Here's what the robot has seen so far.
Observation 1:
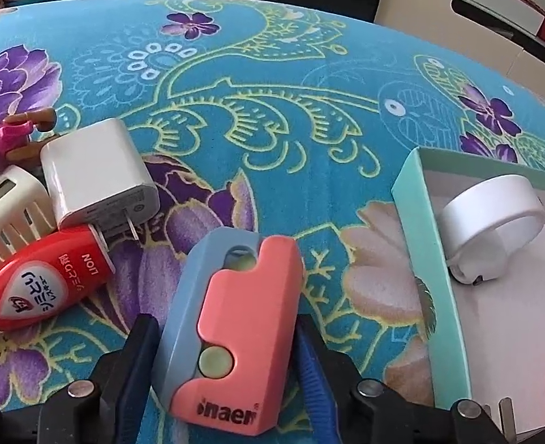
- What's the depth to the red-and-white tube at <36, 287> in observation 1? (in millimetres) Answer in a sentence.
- That's 98 millimeters.
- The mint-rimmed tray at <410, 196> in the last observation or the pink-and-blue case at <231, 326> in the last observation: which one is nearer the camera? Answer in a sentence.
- The pink-and-blue case is nearer.
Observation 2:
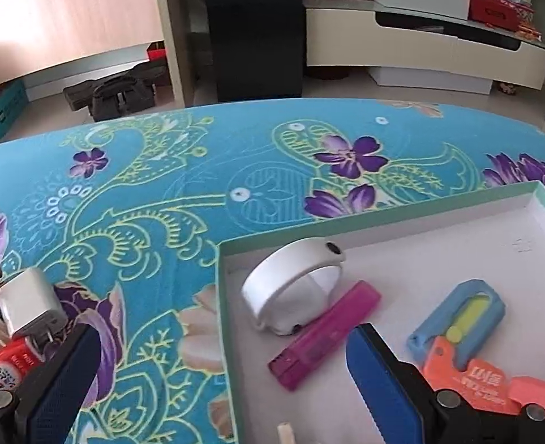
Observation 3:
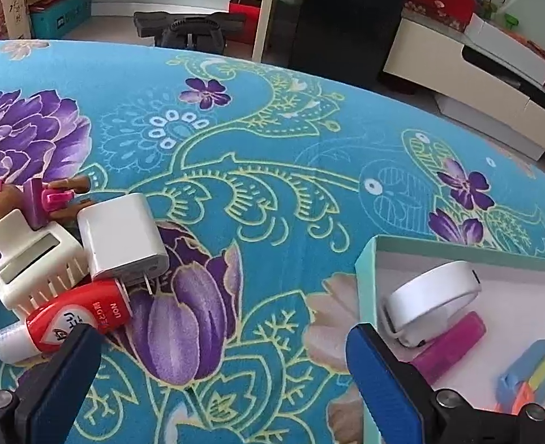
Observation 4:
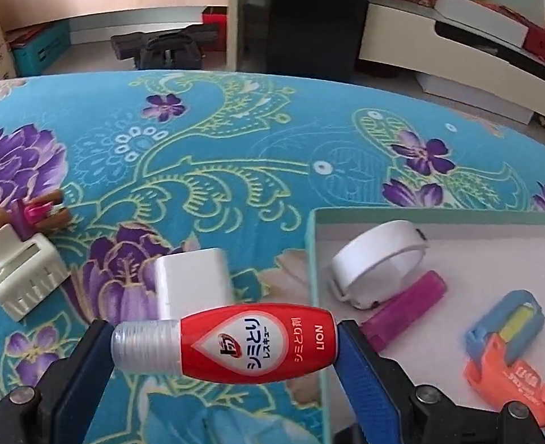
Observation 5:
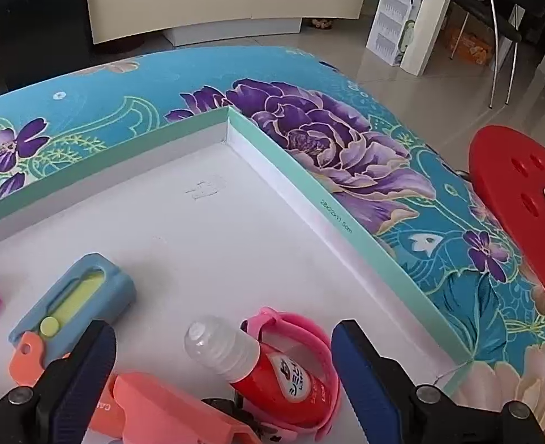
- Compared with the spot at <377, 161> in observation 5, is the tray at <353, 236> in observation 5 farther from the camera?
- No
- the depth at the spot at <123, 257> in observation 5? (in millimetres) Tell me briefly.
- About 189 millimeters.
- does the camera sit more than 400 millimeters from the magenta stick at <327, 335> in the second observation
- No
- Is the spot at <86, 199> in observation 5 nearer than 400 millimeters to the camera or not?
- Yes
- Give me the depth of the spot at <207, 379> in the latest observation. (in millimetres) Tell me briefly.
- Somewhere near 155 millimeters.
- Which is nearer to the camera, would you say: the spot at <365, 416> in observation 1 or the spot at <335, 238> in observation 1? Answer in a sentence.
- The spot at <365, 416> in observation 1 is nearer the lens.
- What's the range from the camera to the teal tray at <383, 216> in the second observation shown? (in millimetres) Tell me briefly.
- Close to 231 millimeters.
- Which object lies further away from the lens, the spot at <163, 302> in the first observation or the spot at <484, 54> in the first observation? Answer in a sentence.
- I'd go with the spot at <484, 54> in the first observation.
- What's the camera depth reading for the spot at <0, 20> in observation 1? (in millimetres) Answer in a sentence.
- The spot at <0, 20> in observation 1 sits about 237 millimeters away.
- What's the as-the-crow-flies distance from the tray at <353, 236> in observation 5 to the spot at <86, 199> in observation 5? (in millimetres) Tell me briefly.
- About 173 millimeters, straight-line.
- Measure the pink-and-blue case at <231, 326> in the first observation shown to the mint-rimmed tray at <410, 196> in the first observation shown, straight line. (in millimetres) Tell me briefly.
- 98 millimeters or so.
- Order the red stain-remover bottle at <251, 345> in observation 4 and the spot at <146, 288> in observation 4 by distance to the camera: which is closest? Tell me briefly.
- The red stain-remover bottle at <251, 345> in observation 4, it seems.
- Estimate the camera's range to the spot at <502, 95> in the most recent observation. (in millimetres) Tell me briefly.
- Roughly 1759 millimeters from the viewpoint.
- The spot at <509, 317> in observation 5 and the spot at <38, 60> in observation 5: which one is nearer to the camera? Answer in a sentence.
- The spot at <509, 317> in observation 5 is closer to the camera.
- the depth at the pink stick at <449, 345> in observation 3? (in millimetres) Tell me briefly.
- Looks like 180 millimeters.
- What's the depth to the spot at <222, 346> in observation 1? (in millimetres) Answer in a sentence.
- It's roughly 100 millimeters from the lens.
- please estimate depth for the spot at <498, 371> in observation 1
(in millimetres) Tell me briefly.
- Around 122 millimeters.
